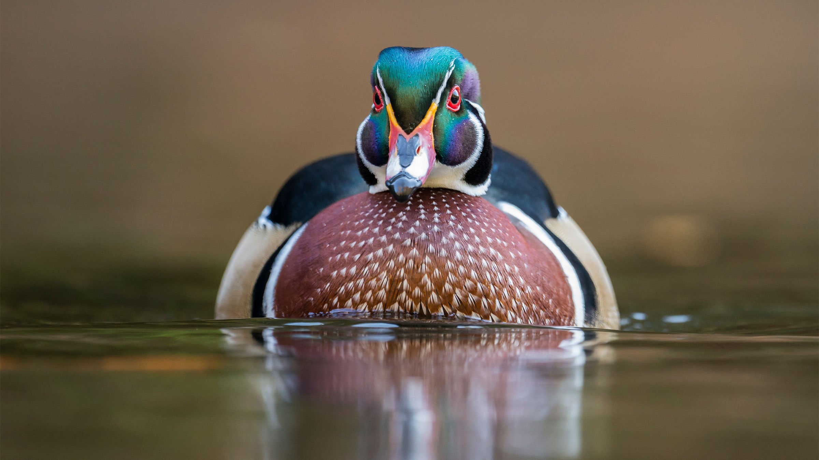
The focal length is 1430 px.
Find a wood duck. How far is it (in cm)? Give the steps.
Location: (419, 220)
Edges: (252, 223), (583, 233)
Apparent span = √((583 − 252)² + (233 − 223)²) = 331 px
Real span ≈ 14.5 cm
Depth = focal length × real span ÷ apparent span = 1430 × 14.5 ÷ 331 = 62.6 cm
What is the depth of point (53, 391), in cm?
50.6
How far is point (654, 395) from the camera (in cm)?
50.6
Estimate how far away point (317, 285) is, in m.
0.62
